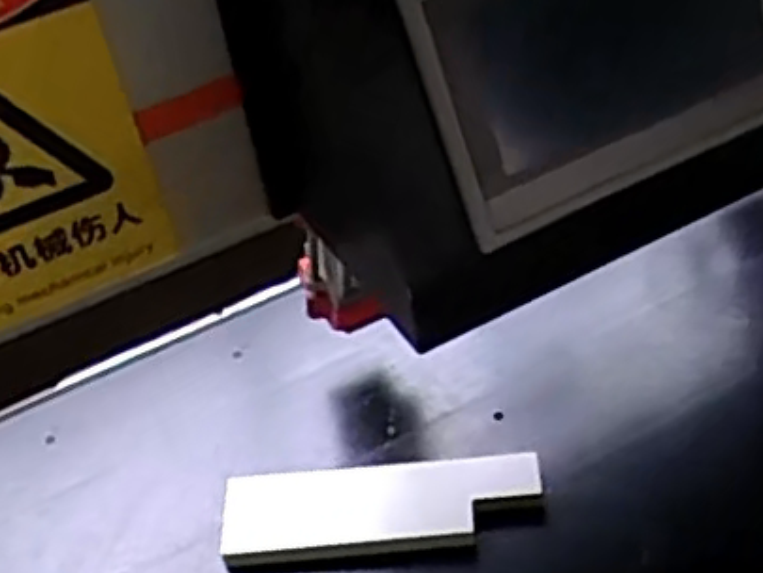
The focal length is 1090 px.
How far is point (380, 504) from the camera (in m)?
0.810
